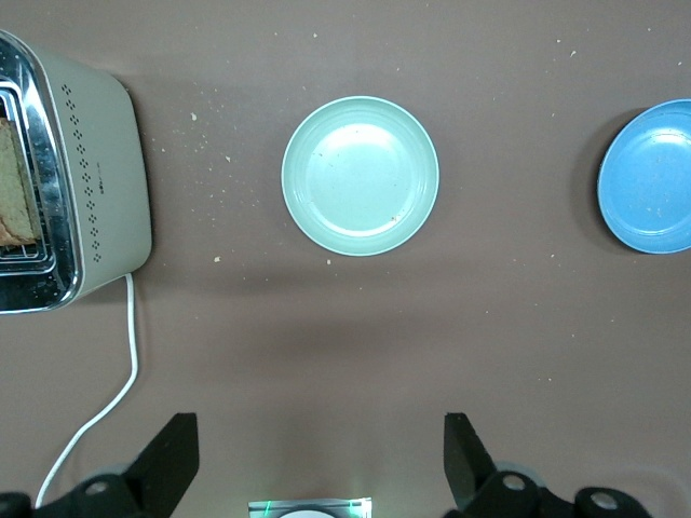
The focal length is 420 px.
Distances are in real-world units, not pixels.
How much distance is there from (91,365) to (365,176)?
0.47m

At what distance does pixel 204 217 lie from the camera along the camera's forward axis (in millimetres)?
555

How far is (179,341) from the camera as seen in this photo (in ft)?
1.95

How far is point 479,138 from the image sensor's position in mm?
545

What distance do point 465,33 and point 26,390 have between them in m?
0.78

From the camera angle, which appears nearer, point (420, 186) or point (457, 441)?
point (457, 441)

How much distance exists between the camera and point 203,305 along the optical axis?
0.58 meters

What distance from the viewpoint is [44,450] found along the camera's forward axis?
2.057 feet

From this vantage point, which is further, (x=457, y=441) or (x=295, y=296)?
(x=295, y=296)

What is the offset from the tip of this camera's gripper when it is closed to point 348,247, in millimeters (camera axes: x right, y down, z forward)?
(9, -83, 393)

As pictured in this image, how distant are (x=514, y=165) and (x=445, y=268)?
164 mm

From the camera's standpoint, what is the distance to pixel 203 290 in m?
0.58

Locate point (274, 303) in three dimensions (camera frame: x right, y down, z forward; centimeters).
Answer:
(-10.4, 5.7, 58.6)

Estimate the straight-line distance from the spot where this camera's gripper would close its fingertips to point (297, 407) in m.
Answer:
0.49

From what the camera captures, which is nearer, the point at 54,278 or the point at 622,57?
the point at 54,278

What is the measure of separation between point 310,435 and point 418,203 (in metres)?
0.38

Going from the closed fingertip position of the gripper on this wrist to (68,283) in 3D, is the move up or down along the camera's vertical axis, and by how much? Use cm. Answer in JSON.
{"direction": "up", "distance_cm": 4.3}

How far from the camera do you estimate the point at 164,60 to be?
0.51 m

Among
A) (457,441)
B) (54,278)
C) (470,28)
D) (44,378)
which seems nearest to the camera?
(457,441)

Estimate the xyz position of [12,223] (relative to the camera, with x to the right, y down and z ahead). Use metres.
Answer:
(-0.289, -0.034, 0.355)

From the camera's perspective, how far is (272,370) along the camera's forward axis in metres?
0.61

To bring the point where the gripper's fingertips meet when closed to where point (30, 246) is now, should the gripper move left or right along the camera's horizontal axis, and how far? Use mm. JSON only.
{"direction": "left", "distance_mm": 284}

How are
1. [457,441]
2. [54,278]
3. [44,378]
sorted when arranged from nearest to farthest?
[457,441], [54,278], [44,378]

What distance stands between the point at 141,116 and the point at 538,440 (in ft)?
2.42

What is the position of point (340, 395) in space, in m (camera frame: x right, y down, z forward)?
(-0.013, 0.197, 0.623)

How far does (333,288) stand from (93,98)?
35.2cm

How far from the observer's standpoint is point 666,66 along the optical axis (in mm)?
531
